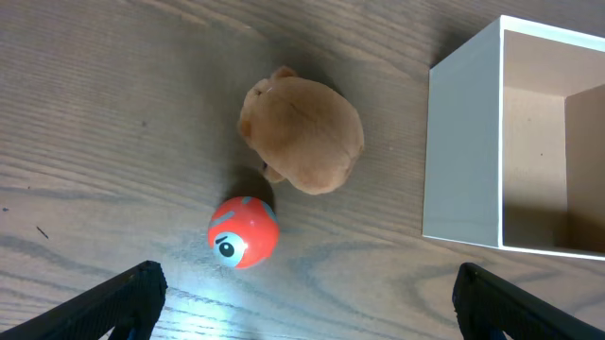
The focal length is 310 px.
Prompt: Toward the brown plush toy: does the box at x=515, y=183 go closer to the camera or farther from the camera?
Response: closer

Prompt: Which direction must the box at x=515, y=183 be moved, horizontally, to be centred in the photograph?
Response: left

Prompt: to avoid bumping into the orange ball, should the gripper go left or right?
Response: right

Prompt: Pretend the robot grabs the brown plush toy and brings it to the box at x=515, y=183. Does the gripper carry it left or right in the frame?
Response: right

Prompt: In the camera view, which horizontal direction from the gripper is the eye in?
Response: left

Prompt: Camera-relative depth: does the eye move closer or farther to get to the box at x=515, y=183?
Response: farther

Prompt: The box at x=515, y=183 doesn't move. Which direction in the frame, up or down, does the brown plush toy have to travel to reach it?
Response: down

